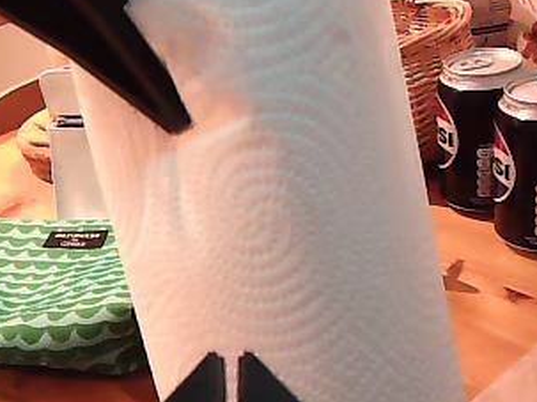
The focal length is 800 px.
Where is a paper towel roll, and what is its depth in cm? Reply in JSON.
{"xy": [273, 231], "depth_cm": 21.9}
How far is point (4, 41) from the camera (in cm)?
185.1
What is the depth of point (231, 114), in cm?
21.1
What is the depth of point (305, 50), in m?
0.209
